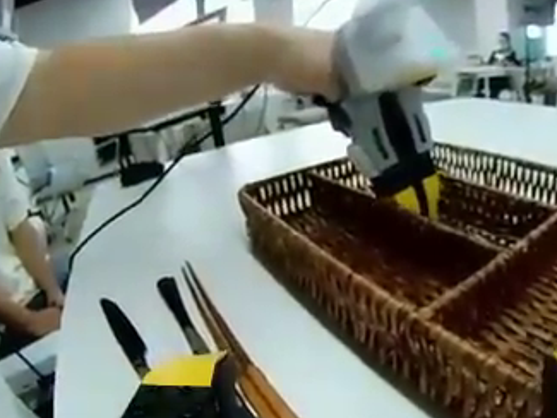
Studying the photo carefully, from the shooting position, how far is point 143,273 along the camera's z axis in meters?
0.351

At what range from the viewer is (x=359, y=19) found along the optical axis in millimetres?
222

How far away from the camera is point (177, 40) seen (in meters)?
0.258

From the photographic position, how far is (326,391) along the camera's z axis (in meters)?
0.181

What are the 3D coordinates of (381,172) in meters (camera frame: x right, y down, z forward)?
(0.079, -0.029, 0.274)

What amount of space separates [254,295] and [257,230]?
0.214ft

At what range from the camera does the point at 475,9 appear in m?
4.614

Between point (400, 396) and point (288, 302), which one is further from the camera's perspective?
point (288, 302)

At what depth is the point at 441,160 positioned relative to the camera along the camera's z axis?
0.411 m

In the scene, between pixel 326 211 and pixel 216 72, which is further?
pixel 326 211

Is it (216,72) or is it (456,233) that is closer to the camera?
(456,233)

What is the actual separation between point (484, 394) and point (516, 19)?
19.711ft

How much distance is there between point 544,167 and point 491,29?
572.1 centimetres

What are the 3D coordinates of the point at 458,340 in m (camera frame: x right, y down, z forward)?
(0.070, 0.055, 0.128)

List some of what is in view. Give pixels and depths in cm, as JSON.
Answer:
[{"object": "wicker cutlery basket", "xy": [379, 322], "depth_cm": 17.5}]

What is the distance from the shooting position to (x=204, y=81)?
10.74 inches

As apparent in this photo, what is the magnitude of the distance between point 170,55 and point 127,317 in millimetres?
210

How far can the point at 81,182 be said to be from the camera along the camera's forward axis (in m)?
3.375
